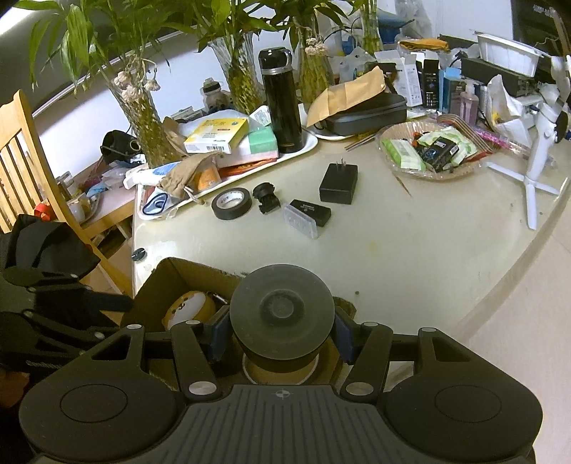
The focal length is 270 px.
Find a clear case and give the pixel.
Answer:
(302, 220)

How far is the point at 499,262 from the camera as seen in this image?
0.963 ft

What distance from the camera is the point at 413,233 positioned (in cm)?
36.3

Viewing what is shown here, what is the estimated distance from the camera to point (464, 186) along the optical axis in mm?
409

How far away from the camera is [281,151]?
1.891 feet

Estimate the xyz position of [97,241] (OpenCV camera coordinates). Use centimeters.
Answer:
(-70.8, -2.3, 84.4)

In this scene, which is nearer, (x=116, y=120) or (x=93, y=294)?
(x=93, y=294)

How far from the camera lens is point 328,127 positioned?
0.58 metres

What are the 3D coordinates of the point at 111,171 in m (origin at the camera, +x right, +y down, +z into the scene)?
(-0.577, -0.258, 0.742)

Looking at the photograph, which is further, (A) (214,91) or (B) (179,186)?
(A) (214,91)

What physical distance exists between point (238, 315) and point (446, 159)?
0.48 metres

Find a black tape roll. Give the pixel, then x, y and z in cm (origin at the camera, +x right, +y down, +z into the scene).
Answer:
(232, 202), at (-9.5, -8.5, 49.5)

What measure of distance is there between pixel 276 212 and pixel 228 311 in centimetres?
33.3

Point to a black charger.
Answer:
(338, 183)

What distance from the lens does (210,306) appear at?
301 millimetres

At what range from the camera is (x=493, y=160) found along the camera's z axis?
0.43 m

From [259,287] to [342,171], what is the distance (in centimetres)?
36.9

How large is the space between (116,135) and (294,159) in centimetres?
65.2

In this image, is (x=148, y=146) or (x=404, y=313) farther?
(x=148, y=146)

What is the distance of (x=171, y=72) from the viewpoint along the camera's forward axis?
84.2cm
